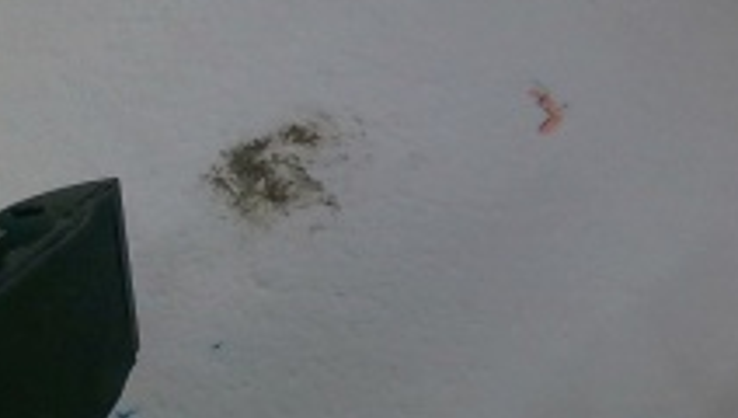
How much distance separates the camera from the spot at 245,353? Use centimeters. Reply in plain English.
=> The spot at 245,353 lies at roughly 12cm from the camera.
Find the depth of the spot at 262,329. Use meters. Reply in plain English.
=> From where the picture was taken, the spot at 262,329 is about 0.13m away.
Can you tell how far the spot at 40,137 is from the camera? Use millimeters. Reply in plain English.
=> From where the picture was taken, the spot at 40,137 is about 142mm away.
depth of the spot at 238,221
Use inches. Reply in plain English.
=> Seen from the camera, the spot at 238,221 lies at a depth of 5in.
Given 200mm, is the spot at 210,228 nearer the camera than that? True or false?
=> True.
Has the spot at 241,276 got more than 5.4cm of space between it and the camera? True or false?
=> True.
